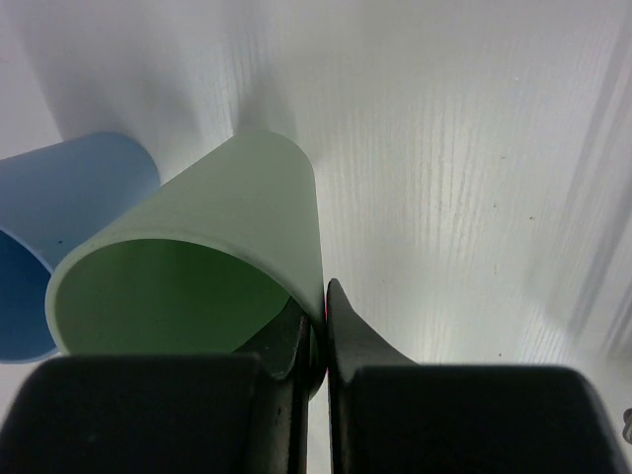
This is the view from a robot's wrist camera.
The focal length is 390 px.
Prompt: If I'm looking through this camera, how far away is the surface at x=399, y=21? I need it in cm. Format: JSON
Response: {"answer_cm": 21.2}

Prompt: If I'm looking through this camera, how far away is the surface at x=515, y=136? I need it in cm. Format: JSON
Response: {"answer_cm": 24.2}

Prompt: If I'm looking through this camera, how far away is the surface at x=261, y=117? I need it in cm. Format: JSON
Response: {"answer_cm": 24.2}

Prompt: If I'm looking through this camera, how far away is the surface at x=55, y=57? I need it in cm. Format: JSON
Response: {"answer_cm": 22.9}

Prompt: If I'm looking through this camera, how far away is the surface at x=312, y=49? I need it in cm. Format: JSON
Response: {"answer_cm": 22.1}

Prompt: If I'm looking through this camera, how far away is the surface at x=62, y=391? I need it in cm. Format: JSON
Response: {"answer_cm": 3.3}

